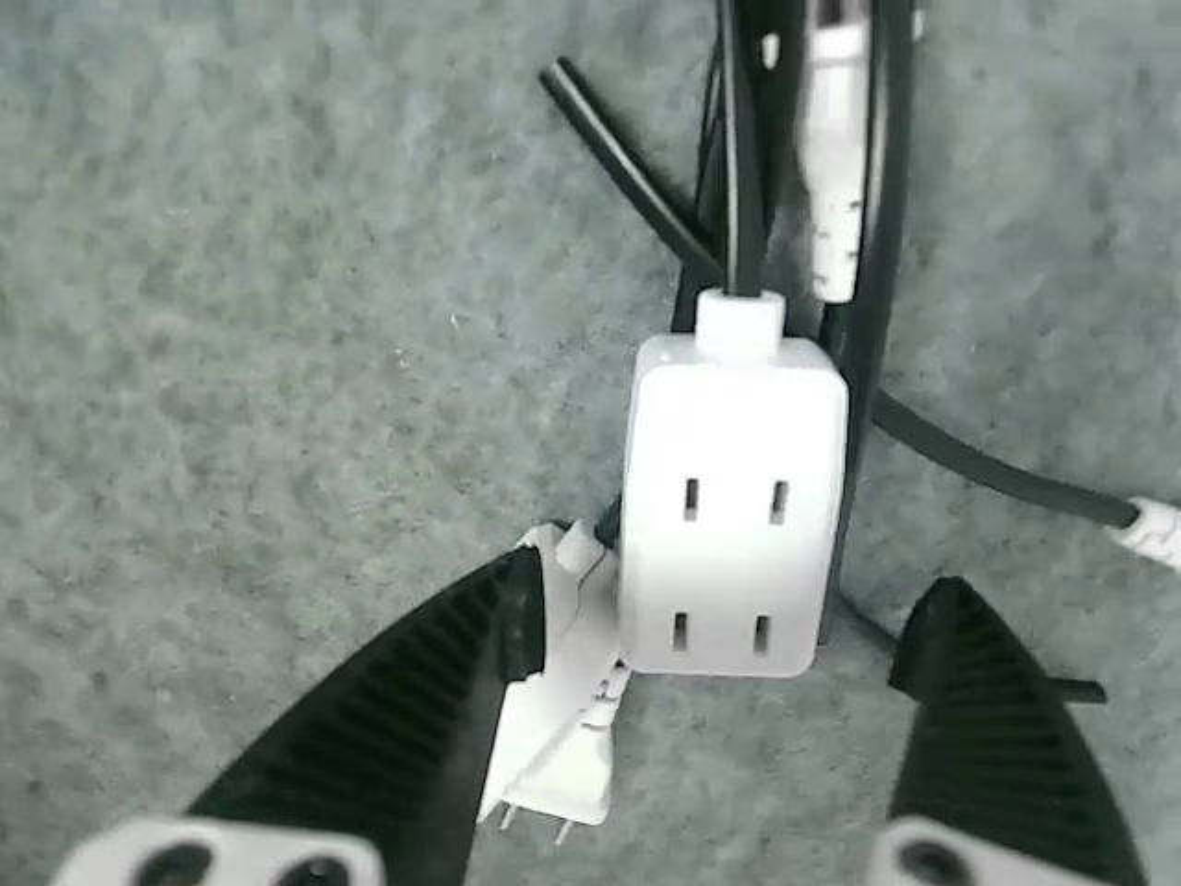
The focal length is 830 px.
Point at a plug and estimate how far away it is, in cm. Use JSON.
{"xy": [740, 407], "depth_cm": 11.2}
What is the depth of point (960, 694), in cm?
9.8
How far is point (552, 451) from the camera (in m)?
0.15
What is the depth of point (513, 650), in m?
0.11
